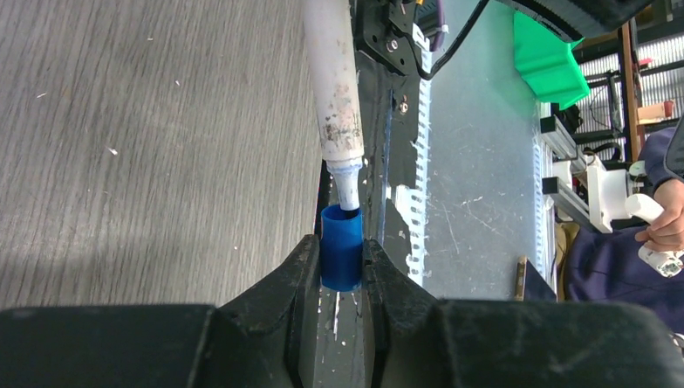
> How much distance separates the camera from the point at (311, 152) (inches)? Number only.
10.3
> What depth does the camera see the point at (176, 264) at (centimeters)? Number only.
18.6
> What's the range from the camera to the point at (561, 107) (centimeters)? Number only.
69.3
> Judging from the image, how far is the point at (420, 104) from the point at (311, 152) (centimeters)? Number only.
16.0
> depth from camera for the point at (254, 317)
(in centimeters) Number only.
4.0
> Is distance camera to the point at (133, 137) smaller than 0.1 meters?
No
